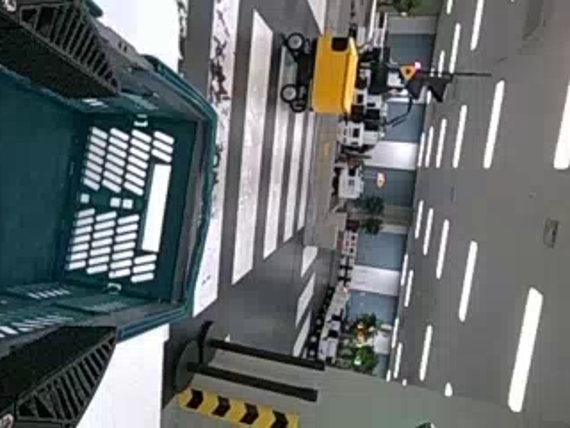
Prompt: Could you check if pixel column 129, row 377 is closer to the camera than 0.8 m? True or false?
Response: True

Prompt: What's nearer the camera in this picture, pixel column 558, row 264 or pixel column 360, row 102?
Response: pixel column 558, row 264

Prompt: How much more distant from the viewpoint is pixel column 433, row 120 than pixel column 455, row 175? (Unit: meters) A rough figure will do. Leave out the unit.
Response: 3.6

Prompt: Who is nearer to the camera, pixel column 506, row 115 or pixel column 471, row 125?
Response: pixel column 506, row 115

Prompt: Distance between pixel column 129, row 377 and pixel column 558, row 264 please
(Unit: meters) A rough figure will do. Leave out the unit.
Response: 3.9

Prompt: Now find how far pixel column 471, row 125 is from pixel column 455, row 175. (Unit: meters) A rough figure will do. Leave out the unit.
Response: 1.2

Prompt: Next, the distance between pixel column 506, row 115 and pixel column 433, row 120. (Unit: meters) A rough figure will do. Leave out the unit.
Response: 6.6

